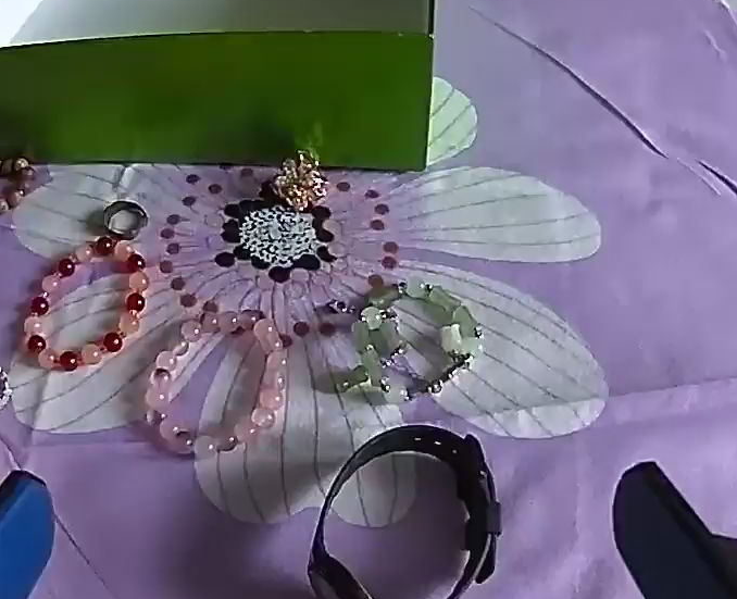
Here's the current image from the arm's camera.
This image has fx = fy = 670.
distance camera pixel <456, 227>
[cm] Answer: 27.9 centimeters.
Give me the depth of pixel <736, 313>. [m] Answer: 0.253 meters.
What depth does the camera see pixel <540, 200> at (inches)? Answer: 11.3 inches.
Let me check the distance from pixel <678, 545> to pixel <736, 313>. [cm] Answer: 20.4 centimeters.
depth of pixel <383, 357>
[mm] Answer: 244 millimeters.
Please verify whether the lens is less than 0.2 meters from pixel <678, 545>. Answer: Yes.
